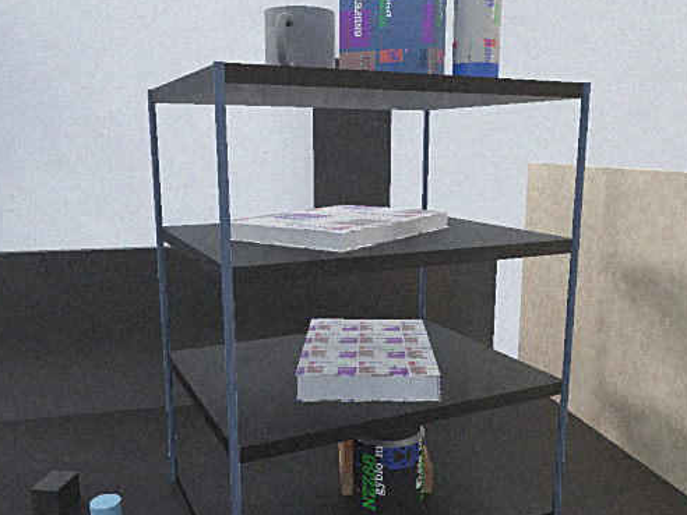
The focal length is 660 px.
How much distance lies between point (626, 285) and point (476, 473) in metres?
0.323

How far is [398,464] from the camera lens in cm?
64.1

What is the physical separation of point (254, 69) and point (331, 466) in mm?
516

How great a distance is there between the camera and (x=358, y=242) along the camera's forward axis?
602 mm

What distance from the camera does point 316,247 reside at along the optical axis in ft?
1.966

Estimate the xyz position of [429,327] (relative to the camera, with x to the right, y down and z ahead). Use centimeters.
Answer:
(11.7, 9.5, 89.2)

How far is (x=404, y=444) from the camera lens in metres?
0.640

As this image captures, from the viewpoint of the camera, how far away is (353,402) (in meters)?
0.631

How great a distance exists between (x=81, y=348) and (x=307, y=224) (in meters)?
0.696

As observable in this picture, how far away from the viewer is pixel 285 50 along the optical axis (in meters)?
0.689

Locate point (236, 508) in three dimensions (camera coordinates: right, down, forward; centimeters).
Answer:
(-8.9, 20.9, 54.1)

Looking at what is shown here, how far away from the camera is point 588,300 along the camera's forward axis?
95.9 cm

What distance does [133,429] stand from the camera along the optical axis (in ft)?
3.167

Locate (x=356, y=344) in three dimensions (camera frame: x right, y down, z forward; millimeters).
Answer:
(15, 96, 729)

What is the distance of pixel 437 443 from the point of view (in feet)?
2.883
